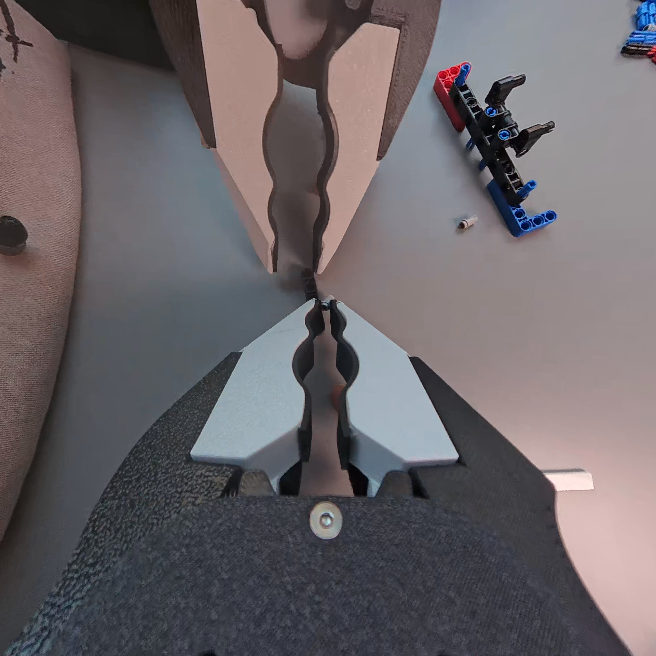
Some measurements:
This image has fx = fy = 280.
the loose grey pin near (466, 223) depth (from camera): 16.4 cm.
sensor-to-grey table near (461, 319) distance: 16.1 cm.
camera-to-short black beam near (308, 284) distance: 16.0 cm.
the spot at pixel (519, 134) depth value: 14.8 cm.
the spot at pixel (651, 488) depth from viewpoint: 14.4 cm.
the spot at pixel (393, 183) z distance from camera: 17.5 cm.
the spot at pixel (80, 324) to the spot at pixel (278, 558) depth separation: 12.0 cm.
range to the spot at pixel (454, 169): 17.6 cm.
